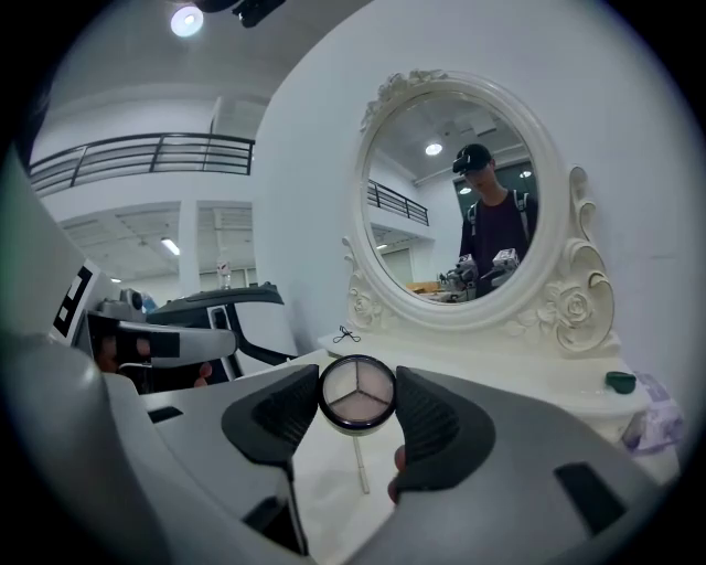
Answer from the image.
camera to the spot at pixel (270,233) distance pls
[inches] Its depth is about 50.7 in.
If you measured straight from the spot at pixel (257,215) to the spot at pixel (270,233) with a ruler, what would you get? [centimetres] About 67.4 cm apart.
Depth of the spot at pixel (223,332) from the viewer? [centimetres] The camera is 12.6 cm from the spot at pixel (223,332).
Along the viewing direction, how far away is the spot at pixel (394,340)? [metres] I'd say 0.449 m.
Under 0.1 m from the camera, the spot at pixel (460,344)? No.
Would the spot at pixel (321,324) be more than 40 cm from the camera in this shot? Yes.
